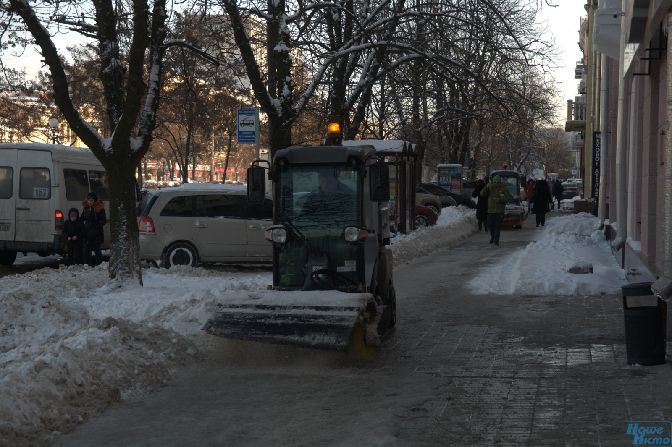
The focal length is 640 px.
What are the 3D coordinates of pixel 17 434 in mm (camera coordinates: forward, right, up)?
(4297, -2134, -1413)

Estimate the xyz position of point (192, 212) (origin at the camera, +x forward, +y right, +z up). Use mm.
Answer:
(13047, -2914, 230)

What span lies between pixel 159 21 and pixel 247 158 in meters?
65.6

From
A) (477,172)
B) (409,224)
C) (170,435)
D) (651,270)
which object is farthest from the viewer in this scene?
(477,172)

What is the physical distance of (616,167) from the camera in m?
13.0

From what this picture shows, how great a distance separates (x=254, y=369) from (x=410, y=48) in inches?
326

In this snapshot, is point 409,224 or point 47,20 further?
point 409,224

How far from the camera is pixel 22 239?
46.3 ft

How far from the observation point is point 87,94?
1152 inches

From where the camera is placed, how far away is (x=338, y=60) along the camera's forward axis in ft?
47.1

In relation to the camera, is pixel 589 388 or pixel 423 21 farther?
pixel 423 21

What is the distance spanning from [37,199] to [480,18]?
10.5 meters

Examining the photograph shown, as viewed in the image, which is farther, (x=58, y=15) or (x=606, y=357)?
(x=58, y=15)

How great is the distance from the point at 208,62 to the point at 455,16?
16.1 feet

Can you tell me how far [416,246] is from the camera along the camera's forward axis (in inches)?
682

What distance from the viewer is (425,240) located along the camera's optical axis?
18719 mm

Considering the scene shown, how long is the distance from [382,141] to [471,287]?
25.9 ft

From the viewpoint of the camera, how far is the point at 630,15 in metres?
8.95

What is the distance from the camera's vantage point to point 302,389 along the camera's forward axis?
5.49 m

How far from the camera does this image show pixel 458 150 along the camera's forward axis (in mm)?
41250

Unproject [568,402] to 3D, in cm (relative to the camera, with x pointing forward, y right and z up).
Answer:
(488, 176, -136)

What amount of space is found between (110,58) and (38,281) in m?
3.84

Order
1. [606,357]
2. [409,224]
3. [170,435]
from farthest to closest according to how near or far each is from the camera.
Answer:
[409,224] > [606,357] > [170,435]
